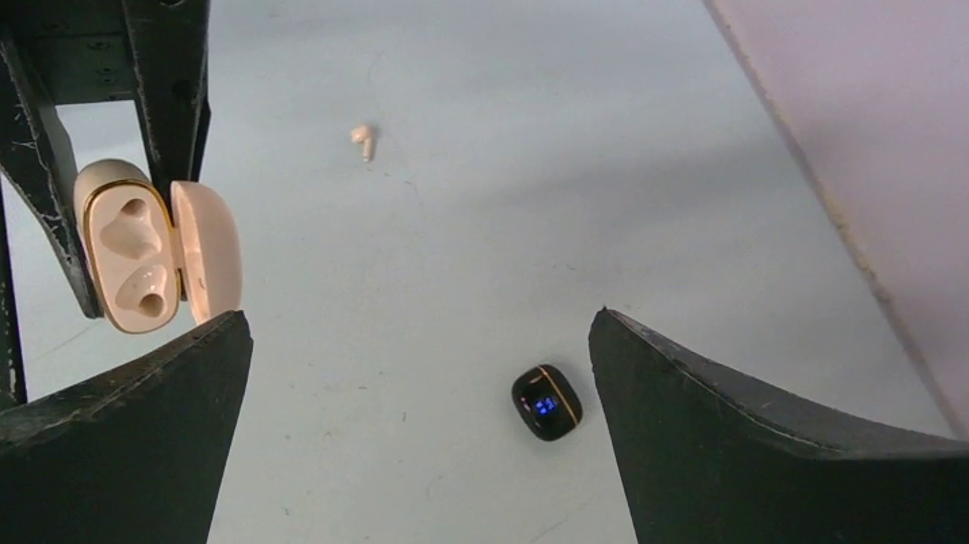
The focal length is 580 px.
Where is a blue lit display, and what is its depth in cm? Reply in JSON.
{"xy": [548, 401], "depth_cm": 43.0}
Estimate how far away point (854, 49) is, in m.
0.531
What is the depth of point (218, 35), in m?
0.517
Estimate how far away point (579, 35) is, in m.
0.596
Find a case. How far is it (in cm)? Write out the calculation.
Location: (136, 245)
Edge pixels: (87, 251), (235, 229)
Size in pixels = √((235 − 87)² + (251 − 229)²) = 150 px
Real size ≈ 4.1 cm
Distance from the camera = focal length × real size ÷ size in pixels = 580 × 4.1 ÷ 150 = 15.9 cm
